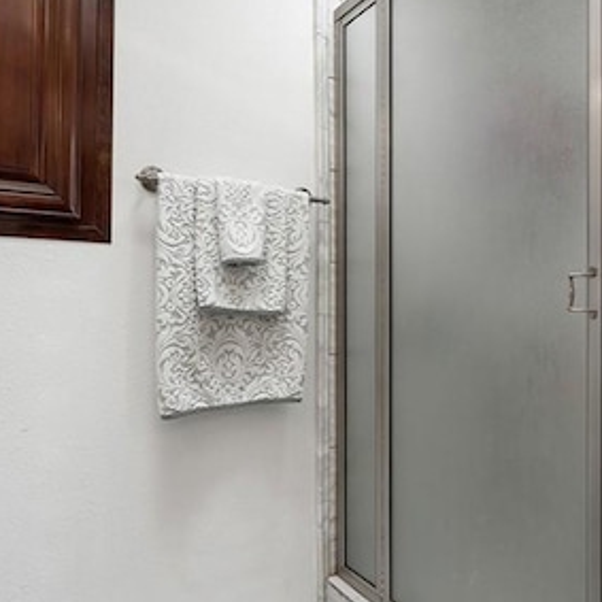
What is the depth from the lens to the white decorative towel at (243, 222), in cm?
153.6
